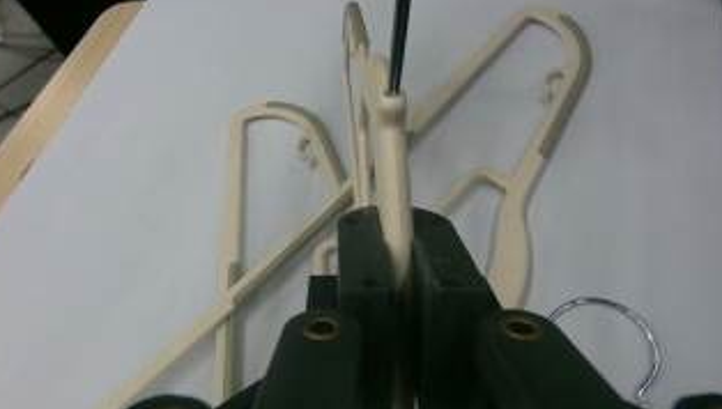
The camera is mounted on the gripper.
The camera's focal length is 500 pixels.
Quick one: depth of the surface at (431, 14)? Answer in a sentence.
From where the picture was taken, the surface at (431, 14) is about 0.386 m away.

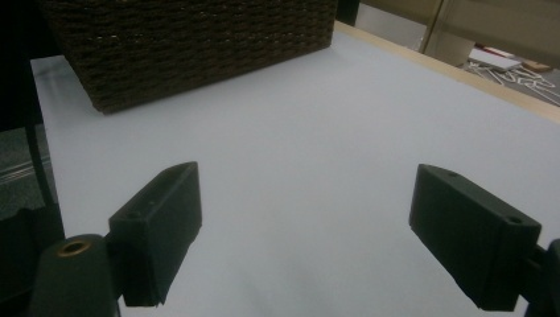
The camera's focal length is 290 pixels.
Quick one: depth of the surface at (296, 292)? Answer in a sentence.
From where the picture was taken, the surface at (296, 292) is about 0.190 m away.

